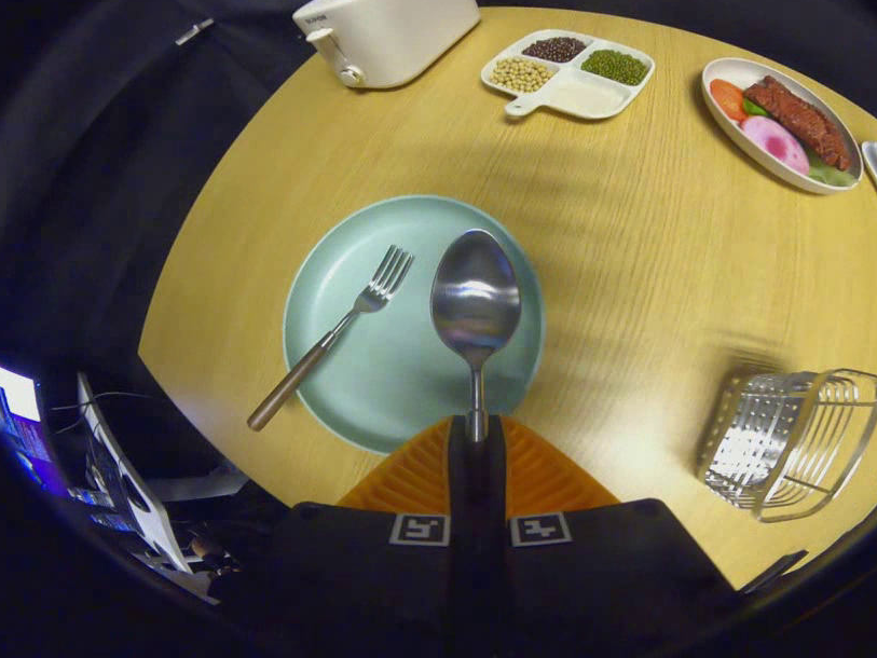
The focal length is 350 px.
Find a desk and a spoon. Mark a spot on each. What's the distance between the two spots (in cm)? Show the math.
Desk: pixel (645, 237), depth ≈ 24.0 cm
Spoon: pixel (476, 302), depth ≈ 15.7 cm
Gap across the image ≈ 13.3 cm
Depth gap = 24.0 - 15.7 = 8.3 cm
Distance = √(gap across the image² + depth gap²) = √(13.3² + 8.3²) = 15.7 cm
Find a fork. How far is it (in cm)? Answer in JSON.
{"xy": [332, 334], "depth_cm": 25.0}
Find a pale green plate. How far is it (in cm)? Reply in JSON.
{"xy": [343, 394], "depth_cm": 24.8}
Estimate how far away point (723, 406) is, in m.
0.184
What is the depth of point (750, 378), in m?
0.163
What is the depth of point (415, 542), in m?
0.056
